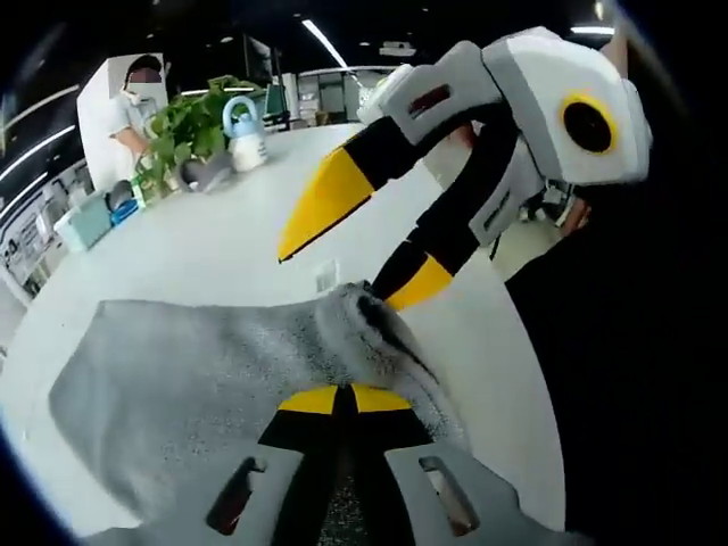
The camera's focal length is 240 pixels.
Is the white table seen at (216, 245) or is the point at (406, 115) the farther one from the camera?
white table seen at (216, 245)

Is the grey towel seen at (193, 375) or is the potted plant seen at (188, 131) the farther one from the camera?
potted plant

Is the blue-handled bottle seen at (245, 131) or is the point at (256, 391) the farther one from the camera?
blue-handled bottle seen at (245, 131)

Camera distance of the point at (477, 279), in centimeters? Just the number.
19.0

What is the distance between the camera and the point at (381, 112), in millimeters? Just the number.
81

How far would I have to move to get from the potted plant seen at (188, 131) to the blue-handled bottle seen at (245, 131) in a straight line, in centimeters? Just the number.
15.2

